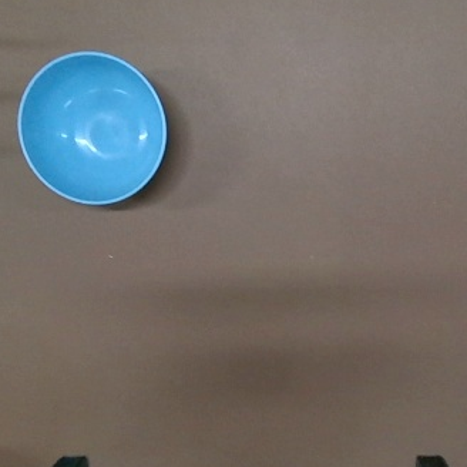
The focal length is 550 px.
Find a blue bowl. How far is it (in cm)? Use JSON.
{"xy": [93, 126], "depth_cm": 53.7}
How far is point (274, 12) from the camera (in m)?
0.529
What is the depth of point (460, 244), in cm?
56.2
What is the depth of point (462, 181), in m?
0.552
